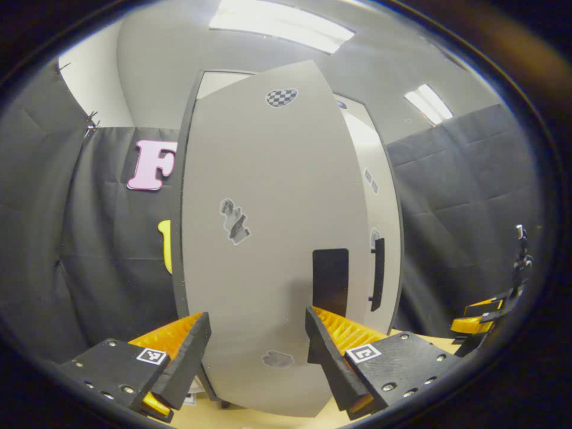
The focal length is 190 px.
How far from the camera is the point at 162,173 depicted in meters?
0.84

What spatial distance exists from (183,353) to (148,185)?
988 mm

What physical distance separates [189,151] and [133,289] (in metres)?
0.78

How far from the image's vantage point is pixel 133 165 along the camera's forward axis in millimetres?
743

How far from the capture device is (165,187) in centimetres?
83.2

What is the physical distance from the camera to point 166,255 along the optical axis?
736 mm

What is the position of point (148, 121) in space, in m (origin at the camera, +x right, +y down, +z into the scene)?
(-1.915, -1.592, 1.910)

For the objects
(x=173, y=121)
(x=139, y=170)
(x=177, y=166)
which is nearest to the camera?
(x=177, y=166)

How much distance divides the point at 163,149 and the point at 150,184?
268 millimetres

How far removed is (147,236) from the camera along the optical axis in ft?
2.33

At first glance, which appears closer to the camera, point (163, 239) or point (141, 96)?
point (163, 239)

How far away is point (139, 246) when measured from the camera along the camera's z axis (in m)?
0.67

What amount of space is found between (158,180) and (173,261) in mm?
782

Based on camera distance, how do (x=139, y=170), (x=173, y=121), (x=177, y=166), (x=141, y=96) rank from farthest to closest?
(x=173, y=121) > (x=141, y=96) > (x=139, y=170) > (x=177, y=166)

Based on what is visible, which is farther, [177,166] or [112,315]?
[112,315]

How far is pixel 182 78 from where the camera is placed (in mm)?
1395

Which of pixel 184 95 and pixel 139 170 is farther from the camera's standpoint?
pixel 184 95

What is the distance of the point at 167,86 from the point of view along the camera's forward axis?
1428mm

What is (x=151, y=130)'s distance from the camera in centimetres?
84.9

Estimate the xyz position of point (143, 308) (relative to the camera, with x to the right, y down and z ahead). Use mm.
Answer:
(-623, 497, 583)

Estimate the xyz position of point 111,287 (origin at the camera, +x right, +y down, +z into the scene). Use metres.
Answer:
(-0.749, 0.376, 0.510)

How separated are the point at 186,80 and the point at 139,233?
2069 millimetres

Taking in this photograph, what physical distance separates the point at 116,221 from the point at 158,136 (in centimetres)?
64.0
